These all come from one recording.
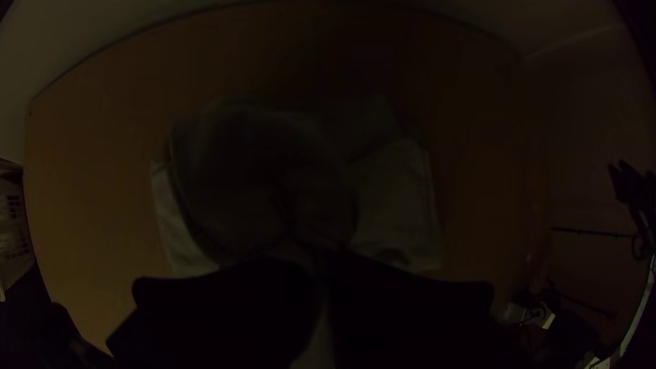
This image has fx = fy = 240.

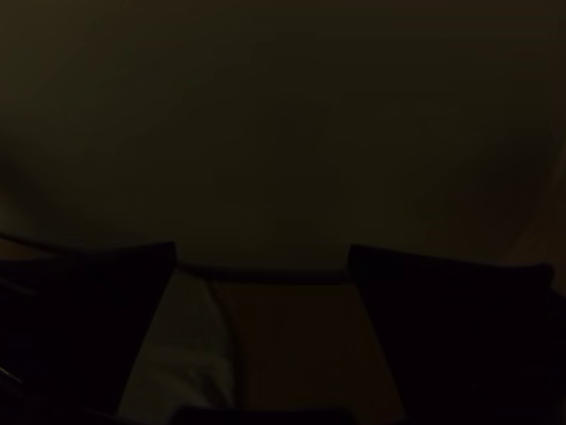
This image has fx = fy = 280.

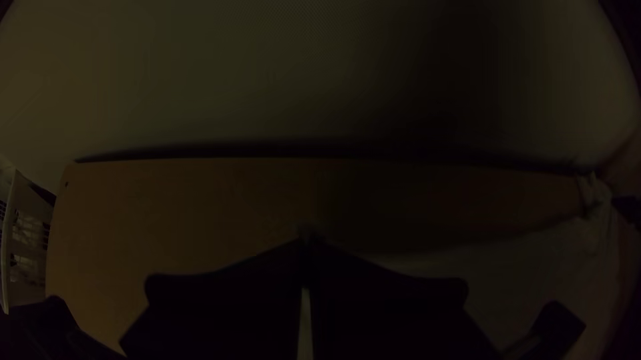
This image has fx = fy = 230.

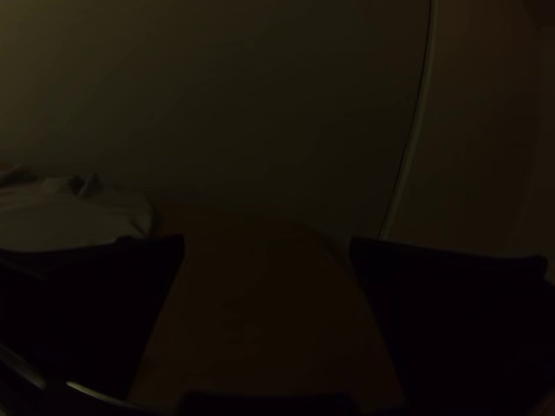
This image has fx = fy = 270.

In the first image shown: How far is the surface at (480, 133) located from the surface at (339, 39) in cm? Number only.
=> 29
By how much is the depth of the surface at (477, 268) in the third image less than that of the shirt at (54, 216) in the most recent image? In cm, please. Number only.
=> 21
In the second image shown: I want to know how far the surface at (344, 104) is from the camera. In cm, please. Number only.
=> 26
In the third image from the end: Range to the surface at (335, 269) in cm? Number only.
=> 43
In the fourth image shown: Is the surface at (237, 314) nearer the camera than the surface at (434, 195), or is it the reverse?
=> surface at (237, 314)
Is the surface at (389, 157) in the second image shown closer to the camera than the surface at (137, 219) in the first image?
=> no
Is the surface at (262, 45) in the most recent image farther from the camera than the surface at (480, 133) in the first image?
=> yes
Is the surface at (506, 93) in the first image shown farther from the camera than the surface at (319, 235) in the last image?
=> no
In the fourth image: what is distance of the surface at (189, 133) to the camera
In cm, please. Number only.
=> 52
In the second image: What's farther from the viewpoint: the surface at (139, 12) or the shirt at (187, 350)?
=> shirt at (187, 350)
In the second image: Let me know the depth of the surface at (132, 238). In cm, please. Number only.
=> 37
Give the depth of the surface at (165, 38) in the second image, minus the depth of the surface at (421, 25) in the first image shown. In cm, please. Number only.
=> -11
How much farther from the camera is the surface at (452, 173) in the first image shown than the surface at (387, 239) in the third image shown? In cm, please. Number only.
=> 20
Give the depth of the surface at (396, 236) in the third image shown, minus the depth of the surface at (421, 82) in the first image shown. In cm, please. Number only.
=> -19
